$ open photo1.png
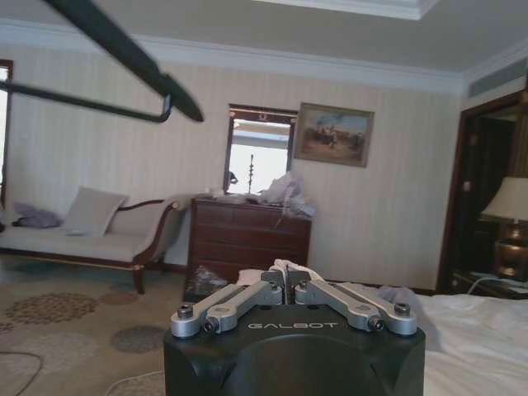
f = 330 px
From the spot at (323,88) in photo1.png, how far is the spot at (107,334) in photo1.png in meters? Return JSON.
{"value_m": 3.02}
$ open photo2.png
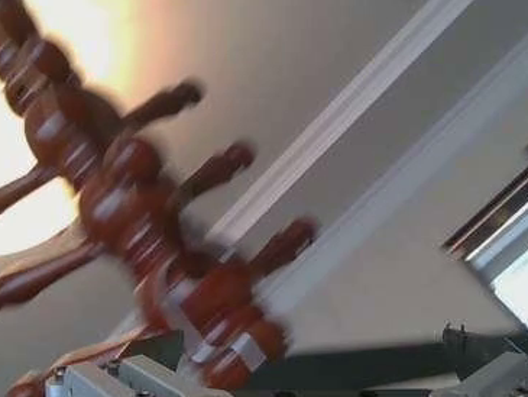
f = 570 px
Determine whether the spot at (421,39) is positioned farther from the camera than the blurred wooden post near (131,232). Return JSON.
{"value": true}
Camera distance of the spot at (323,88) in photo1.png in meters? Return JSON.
{"value_m": 3.50}
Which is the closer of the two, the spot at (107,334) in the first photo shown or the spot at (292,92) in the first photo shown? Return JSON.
{"value": "spot at (107,334) in the first photo shown"}
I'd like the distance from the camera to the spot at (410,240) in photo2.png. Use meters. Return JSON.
{"value_m": 3.18}
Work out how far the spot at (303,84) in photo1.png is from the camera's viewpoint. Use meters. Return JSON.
{"value_m": 3.50}
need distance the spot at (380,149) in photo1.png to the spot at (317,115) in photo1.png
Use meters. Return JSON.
{"value_m": 0.79}
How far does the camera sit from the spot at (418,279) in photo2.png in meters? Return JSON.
{"value_m": 3.14}
